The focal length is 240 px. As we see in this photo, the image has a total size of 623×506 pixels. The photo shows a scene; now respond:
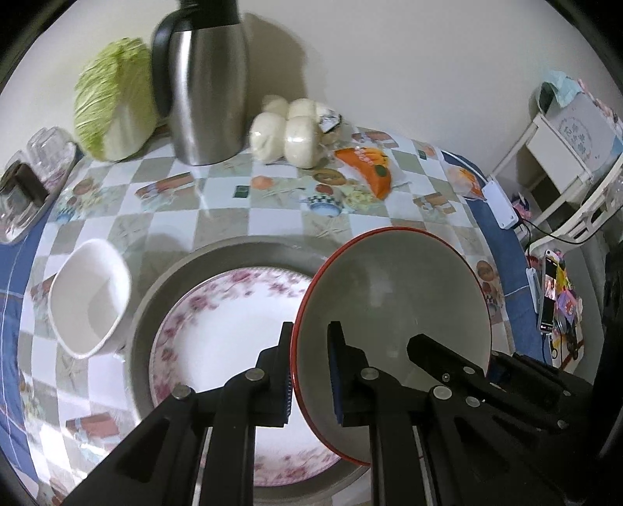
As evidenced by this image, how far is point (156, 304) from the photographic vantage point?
0.167m

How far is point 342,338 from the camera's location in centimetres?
10.4

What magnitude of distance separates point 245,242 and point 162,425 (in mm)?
174

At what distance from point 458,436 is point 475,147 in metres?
0.693

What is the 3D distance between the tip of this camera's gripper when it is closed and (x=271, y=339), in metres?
0.091

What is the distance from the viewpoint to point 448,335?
13.0 centimetres

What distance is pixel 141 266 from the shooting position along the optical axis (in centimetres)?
22.8

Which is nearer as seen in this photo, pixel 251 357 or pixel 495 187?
pixel 251 357

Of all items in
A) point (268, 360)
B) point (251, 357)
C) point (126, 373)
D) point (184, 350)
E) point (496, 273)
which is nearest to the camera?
point (268, 360)

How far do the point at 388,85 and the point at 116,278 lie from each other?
0.542m

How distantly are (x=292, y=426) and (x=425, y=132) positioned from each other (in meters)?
0.596

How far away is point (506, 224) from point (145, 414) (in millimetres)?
664

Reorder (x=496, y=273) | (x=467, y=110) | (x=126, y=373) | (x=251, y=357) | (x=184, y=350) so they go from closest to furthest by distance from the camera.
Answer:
(x=126, y=373)
(x=184, y=350)
(x=251, y=357)
(x=496, y=273)
(x=467, y=110)

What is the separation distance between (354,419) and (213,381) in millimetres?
153

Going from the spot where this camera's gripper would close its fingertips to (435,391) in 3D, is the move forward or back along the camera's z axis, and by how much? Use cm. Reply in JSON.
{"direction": "back", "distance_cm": 6.5}

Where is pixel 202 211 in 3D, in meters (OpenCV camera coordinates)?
(-0.137, -0.071, 0.275)

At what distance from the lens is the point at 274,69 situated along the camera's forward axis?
1.003 ft

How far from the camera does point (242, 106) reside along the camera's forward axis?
0.279 m

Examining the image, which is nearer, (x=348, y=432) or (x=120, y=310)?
(x=348, y=432)

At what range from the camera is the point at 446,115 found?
1.300 feet

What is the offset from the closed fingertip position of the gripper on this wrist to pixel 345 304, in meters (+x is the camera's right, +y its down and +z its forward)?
(0.022, -0.012, 0.014)

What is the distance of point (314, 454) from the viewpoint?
0.481ft

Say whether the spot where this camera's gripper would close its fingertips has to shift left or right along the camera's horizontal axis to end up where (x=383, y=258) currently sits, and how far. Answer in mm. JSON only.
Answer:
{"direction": "right", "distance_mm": 42}

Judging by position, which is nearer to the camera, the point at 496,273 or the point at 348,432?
the point at 348,432

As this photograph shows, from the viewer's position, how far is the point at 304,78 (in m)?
0.331

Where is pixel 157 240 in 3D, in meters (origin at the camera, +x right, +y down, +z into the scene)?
(-0.185, -0.033, 0.246)

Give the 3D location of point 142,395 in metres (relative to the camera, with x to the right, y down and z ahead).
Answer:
(-0.128, 0.098, 0.130)
